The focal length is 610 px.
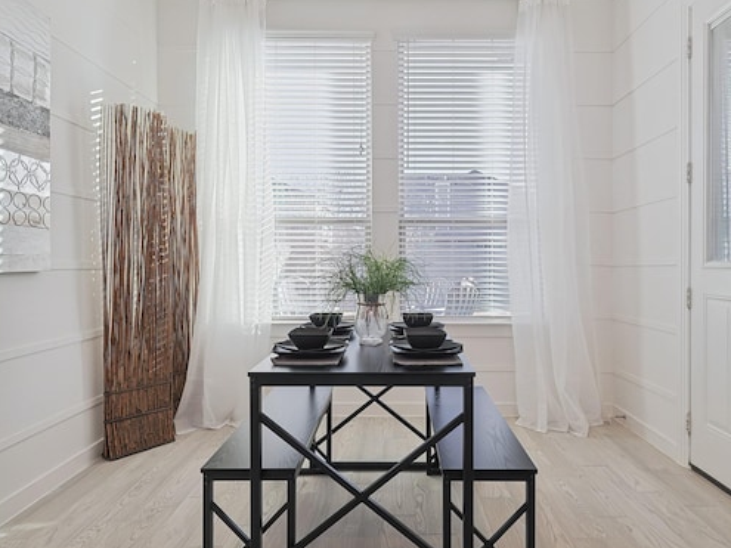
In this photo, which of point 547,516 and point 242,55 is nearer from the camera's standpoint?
point 547,516

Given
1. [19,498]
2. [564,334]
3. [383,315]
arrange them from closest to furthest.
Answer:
[383,315], [19,498], [564,334]

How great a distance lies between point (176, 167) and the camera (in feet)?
12.0

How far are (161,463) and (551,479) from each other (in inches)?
76.3

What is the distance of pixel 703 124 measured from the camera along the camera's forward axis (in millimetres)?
2862

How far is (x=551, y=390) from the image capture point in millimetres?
3722

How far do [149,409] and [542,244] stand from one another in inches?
98.0

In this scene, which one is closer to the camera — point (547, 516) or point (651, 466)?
point (547, 516)

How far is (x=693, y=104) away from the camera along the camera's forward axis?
9.68 ft

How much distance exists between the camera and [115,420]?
3.26 m

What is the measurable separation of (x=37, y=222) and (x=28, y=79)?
0.60 metres

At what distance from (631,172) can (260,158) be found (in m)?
2.29

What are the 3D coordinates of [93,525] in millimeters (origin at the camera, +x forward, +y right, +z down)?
(2447, -1060, 981)

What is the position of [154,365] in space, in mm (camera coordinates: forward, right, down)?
(3443, -1169, 507)

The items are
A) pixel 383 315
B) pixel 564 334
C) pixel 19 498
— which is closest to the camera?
pixel 383 315

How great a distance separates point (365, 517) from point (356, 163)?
7.63 feet

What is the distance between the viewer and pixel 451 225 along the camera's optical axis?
402cm

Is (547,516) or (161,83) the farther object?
(161,83)

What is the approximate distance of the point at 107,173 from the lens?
322 cm

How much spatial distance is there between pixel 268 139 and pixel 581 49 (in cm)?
213

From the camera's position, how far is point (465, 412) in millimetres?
1653

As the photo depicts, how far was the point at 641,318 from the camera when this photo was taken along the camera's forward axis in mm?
3513

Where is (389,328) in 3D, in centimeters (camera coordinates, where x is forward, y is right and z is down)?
(246, 10, 22)
